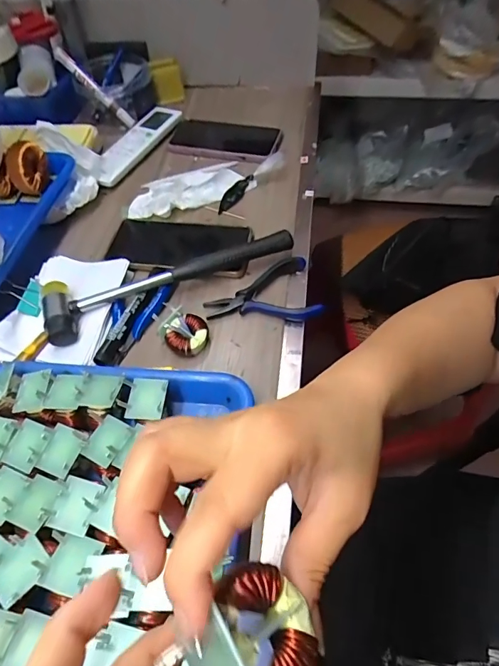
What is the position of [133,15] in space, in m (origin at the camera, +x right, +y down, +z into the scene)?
(-0.199, -0.543, 0.737)

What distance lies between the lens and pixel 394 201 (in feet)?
4.92

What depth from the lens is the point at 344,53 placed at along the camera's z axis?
116.2 cm

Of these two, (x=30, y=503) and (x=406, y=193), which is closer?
(x=30, y=503)

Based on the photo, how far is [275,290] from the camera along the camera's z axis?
45.8cm

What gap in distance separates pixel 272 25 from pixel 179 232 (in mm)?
425

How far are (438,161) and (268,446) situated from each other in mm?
1450

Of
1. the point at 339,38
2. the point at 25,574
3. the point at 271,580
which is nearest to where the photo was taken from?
the point at 271,580

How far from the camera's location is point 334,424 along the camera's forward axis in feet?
0.57

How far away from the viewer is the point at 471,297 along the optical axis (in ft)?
1.04

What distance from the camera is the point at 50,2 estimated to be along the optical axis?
2.108 feet

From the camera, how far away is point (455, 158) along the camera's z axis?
4.413ft

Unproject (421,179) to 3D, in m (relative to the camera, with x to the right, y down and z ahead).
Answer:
(0.564, -0.503, 1.405)

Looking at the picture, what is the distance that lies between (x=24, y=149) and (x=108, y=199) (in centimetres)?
10.8

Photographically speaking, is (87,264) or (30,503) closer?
(30,503)

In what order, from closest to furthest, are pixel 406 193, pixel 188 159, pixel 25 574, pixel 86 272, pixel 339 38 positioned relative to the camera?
pixel 25 574
pixel 86 272
pixel 188 159
pixel 339 38
pixel 406 193

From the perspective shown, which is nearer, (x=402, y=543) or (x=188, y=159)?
(x=402, y=543)

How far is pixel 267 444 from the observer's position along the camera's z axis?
15.6 centimetres

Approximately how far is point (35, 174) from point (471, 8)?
4.993ft

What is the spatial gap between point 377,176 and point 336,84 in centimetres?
34.5

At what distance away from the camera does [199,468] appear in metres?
0.16

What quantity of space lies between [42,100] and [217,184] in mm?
330

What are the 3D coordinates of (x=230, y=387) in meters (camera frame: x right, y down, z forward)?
(-0.017, 0.048, 0.367)
